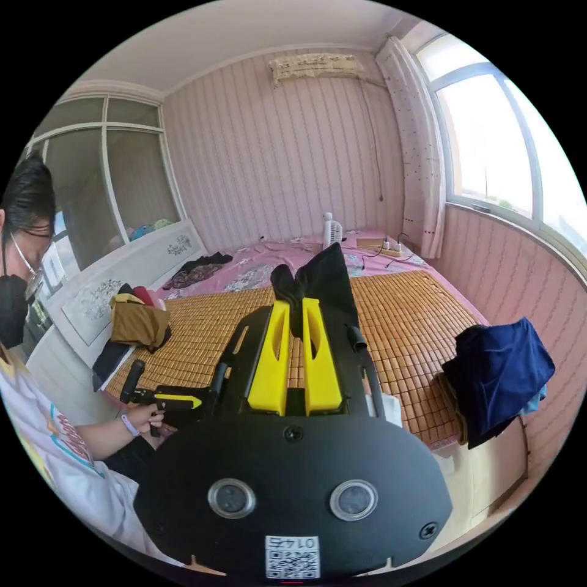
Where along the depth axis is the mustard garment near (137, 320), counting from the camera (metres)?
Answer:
0.71 meters
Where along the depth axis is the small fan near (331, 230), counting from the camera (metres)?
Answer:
1.26 meters
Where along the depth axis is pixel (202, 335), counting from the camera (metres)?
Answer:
0.78 meters
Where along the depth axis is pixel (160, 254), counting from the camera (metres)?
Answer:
1.46 meters
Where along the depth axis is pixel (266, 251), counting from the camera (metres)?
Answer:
1.73 meters
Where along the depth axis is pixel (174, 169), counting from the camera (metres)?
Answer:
1.50 meters
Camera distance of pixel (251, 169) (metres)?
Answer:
1.59 meters
